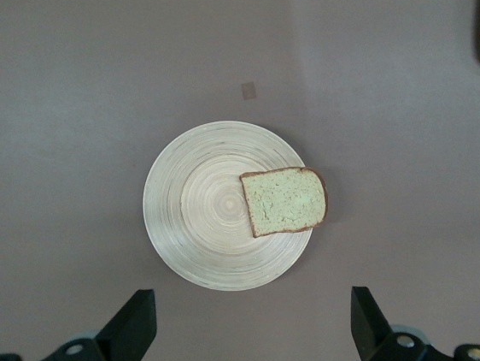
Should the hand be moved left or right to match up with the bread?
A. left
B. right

B

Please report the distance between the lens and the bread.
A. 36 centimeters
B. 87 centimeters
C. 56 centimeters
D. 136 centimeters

C

